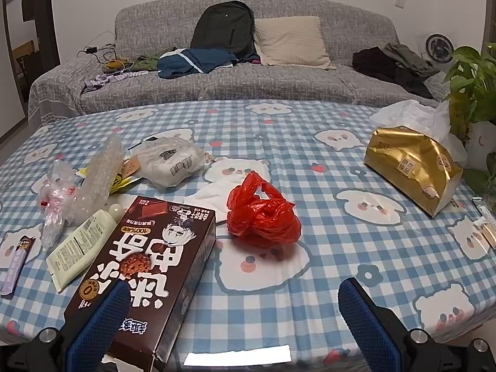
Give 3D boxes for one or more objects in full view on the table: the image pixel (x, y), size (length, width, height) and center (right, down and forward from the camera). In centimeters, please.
- red plastic bag: [261, 223], [7.5, 4.2, 6.3], [1.6, 3.9, 25.7] cm

